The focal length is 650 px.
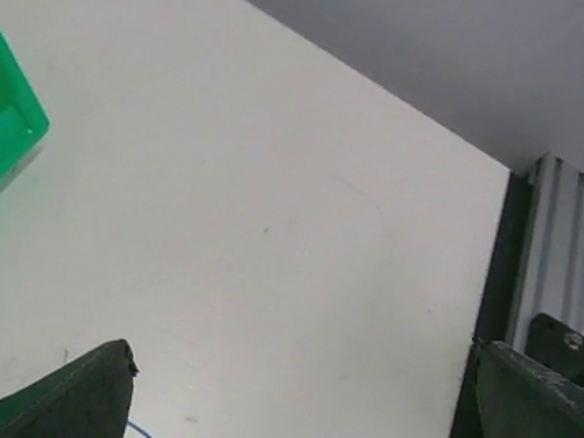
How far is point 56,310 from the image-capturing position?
390 millimetres

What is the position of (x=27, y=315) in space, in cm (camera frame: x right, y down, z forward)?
(-15.7, 5.7, 38.1)

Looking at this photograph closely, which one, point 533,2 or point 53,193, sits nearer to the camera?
point 53,193

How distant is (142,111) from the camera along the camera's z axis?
19.85 inches

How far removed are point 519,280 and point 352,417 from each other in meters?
0.230

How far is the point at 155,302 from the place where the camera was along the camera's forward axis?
0.418 m

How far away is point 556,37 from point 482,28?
0.221 feet

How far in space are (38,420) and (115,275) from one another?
328 mm

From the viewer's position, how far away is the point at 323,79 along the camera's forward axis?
60.9 cm

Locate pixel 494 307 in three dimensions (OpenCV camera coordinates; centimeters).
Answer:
(17.2, 7.5, 53.9)

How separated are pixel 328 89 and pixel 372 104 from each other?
4.6 cm

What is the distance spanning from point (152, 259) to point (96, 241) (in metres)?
0.038

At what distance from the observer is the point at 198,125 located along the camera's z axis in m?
0.517

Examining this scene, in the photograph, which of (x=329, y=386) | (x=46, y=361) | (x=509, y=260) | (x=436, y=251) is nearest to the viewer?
(x=46, y=361)

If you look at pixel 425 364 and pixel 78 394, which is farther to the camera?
pixel 425 364

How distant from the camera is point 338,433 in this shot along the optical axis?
41.4 cm

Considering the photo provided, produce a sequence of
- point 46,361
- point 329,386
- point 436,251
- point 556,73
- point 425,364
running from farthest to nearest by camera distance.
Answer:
point 556,73 → point 436,251 → point 425,364 → point 329,386 → point 46,361

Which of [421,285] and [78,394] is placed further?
[421,285]

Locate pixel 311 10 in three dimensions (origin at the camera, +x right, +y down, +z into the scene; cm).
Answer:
(2.0, -20.6, 66.7)

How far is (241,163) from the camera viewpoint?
0.513 metres

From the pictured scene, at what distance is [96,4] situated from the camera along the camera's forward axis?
0.549 m

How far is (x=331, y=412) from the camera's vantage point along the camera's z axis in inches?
16.59

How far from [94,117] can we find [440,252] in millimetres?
295
